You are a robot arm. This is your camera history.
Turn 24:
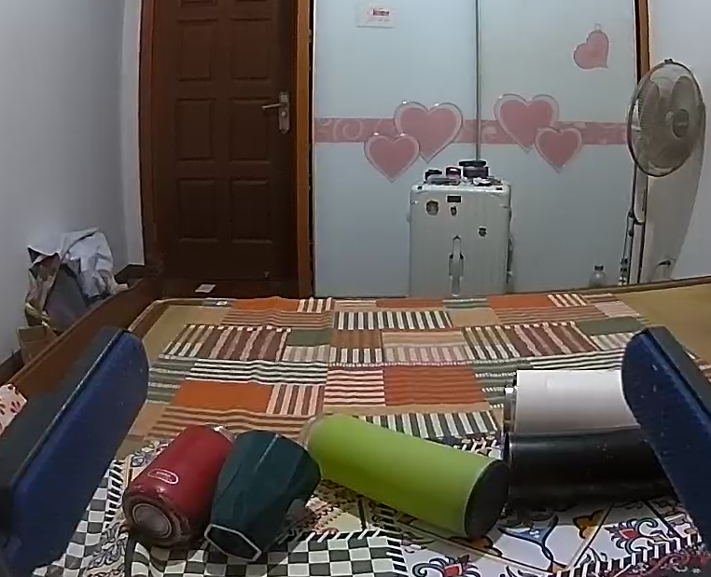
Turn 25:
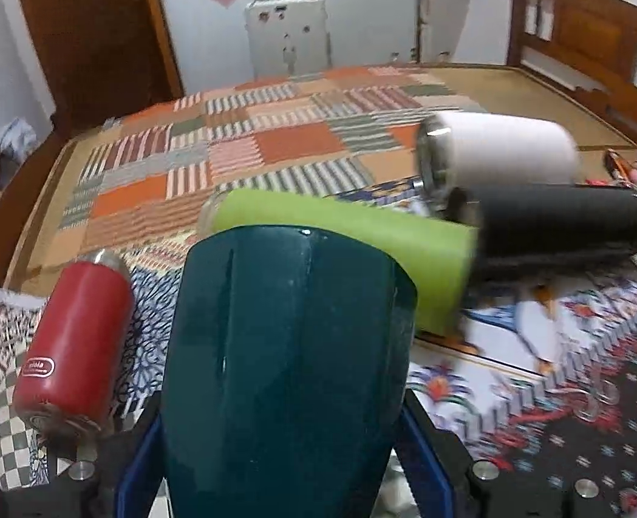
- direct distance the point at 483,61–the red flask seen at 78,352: 2080 mm
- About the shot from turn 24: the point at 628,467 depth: 397 mm
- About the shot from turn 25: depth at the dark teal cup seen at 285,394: 73 mm
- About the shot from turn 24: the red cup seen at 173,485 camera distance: 389 mm
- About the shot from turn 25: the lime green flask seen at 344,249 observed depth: 84 mm
